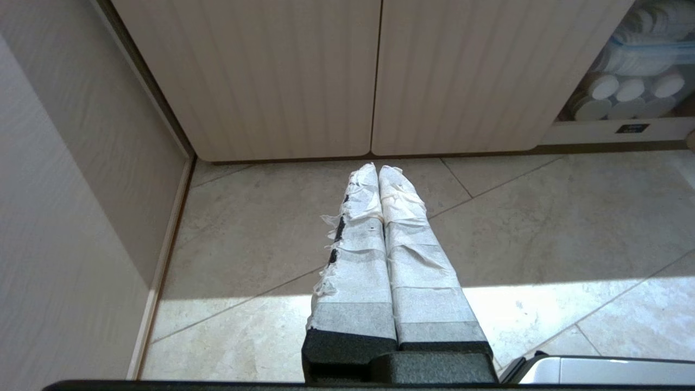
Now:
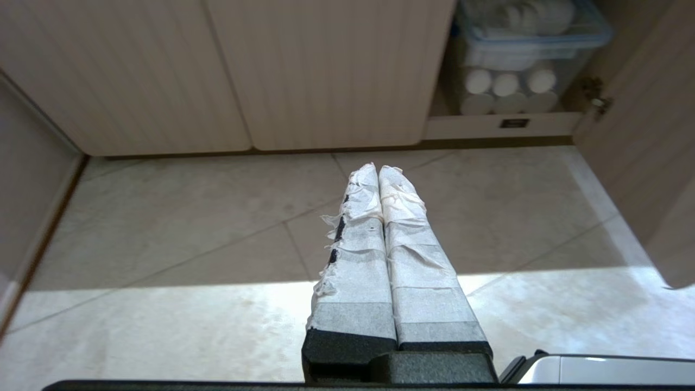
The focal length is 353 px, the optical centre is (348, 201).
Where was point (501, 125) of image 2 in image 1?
[619, 130]
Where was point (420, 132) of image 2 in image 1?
[540, 137]
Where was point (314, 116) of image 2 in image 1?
[444, 121]
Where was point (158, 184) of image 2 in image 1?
[271, 190]
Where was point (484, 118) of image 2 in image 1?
[604, 123]
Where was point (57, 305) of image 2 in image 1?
[195, 314]
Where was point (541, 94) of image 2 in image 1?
[661, 99]
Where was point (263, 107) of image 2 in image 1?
[398, 112]
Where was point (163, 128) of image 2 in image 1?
[288, 134]
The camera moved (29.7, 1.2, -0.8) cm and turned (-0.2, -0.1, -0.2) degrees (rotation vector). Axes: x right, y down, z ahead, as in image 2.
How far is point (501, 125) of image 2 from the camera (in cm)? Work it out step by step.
In image 1: (619, 130)
Lens distortion: small
Without the rotation = (619, 130) rotated by (0.2, 0.1, 0.2) degrees = (620, 130)
Parallax in x = 620 - 501 = 119 px
Pixels from centre = 620 - 348 = 272 px
Depth = (focal length × move right - pixels from centre × move ahead) / parallax = (353 × 29.7 - 272 × (-0.8)) / 119 = (10484.1 - (-217.6)) / 119 = 10701.7 / 119 = 89.9 cm
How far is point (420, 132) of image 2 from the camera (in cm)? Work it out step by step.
In image 1: (540, 137)
Lens distortion: small
Without the rotation = (540, 137) rotated by (0.2, 0.1, 0.2) degrees = (541, 136)
Parallax in x = 541 - 420 = 121 px
Pixels from centre = 541 - 348 = 193 px
Depth = (focal length × move right - pixels from centre × move ahead) / parallax = (353 × 29.7 - 193 × (-0.8)) / 121 = (10484.1 - (-154.4)) / 121 = 10638.5 / 121 = 87.9 cm
